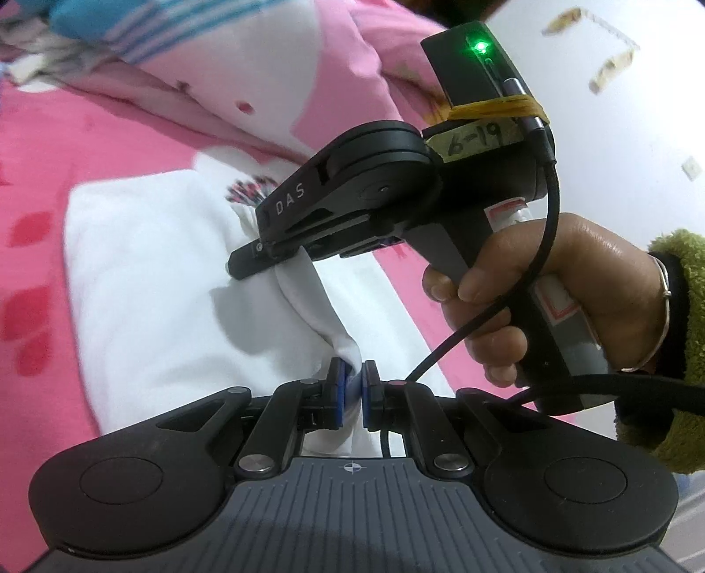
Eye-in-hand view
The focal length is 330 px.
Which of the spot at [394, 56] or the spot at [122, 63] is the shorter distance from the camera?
spot at [122, 63]
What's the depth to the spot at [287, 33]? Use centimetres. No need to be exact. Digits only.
27
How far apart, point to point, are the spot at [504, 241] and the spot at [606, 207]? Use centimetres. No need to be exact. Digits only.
161
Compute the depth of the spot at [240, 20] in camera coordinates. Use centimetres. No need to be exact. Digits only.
25
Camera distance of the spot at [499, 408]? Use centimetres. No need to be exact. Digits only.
9
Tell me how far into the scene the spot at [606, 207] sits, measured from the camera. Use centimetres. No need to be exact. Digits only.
120
